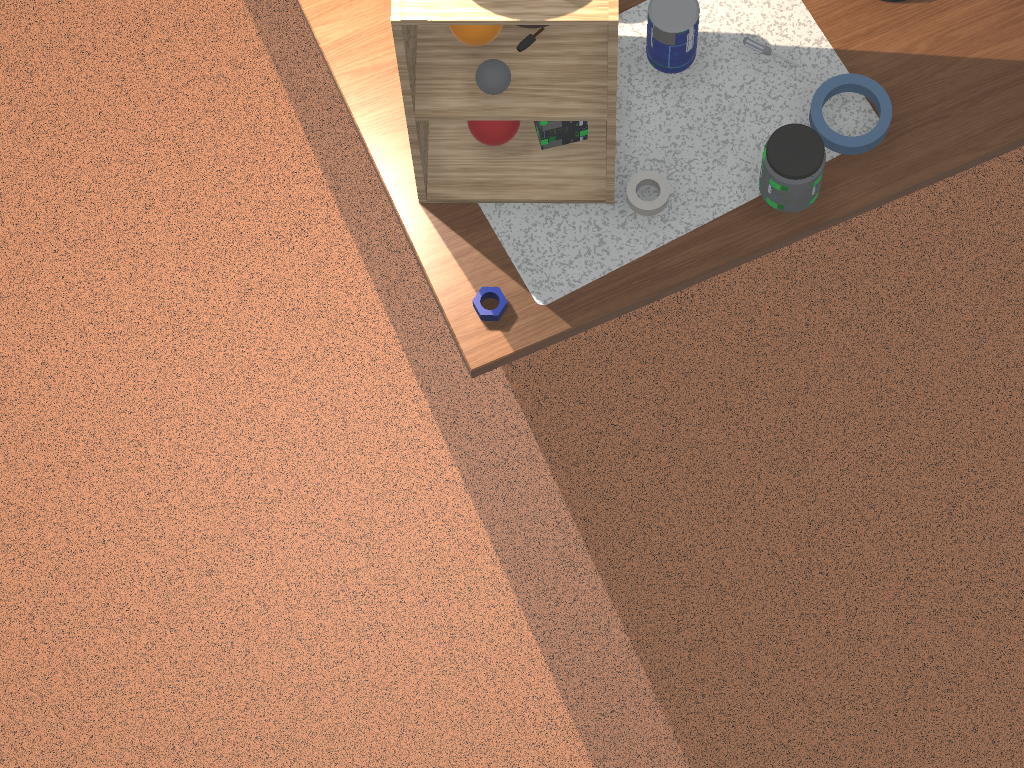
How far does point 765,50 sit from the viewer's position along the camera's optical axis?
331.9cm

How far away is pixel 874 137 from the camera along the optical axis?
3.258m

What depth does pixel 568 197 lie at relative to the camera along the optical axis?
3.256 metres

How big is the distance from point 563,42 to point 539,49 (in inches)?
1.20

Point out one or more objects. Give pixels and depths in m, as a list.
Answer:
- screwdriver [763, 48]: 3.319 m
- jar [792, 168]: 3.149 m

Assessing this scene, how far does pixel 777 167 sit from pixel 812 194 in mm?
87

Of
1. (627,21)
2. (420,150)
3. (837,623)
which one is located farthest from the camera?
(837,623)

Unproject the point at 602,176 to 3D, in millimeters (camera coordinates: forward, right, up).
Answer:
(3265, 117, 268)

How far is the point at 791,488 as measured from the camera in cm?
406.5

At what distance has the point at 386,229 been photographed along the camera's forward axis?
166.96 inches

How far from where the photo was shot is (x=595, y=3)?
2.807m

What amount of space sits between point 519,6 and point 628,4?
1.900 feet

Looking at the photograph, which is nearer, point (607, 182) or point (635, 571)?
point (607, 182)

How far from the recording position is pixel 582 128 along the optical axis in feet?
10.660

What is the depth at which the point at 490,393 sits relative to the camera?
13.567 feet

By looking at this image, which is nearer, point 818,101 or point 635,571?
point 818,101

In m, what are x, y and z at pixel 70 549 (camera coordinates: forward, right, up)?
(4.065, -0.709, -0.266)

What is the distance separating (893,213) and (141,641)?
4.666ft
